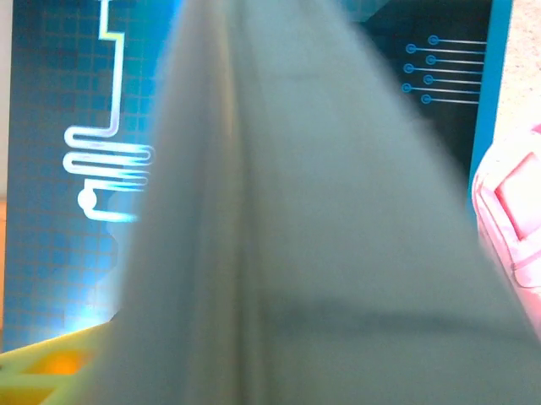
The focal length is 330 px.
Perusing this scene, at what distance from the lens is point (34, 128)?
68.5 cm

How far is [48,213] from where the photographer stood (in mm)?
696

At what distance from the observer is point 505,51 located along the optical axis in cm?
54.2

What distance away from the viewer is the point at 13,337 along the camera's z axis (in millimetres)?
726

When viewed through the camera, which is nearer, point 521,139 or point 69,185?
point 521,139

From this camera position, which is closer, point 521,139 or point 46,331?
point 521,139

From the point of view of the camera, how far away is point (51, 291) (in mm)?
708

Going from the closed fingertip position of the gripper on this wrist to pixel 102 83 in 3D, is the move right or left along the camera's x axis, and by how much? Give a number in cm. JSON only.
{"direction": "left", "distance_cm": 34.0}

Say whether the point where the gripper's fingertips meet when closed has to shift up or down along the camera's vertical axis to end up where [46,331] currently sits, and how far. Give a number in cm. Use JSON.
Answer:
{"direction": "down", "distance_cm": 24.0}

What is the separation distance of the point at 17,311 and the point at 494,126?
3.335 feet

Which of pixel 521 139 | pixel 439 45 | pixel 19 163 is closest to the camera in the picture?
pixel 521 139

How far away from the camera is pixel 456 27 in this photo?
61.6cm

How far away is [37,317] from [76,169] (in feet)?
1.119

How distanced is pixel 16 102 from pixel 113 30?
0.853ft

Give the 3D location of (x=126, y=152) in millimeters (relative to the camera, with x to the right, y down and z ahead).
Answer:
(-291, -108, 659)

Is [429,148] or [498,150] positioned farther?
[429,148]

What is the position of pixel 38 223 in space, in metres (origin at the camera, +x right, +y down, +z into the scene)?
(-0.499, 0.037, 0.701)

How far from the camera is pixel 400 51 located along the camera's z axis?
62.6 cm

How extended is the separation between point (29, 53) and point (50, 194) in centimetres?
29.3

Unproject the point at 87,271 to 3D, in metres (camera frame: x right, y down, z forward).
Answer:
(-0.388, 0.138, 0.692)

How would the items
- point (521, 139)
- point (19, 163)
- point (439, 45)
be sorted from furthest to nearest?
point (19, 163) → point (439, 45) → point (521, 139)

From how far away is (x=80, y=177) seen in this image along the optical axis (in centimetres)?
68.0

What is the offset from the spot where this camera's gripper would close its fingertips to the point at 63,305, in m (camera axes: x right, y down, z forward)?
(-0.450, 0.181, 0.613)

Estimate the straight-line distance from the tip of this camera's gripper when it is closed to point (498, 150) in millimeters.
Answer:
421

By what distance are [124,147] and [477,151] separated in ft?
2.221

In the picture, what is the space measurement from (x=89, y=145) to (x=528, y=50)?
2.565ft

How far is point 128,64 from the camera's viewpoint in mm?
645
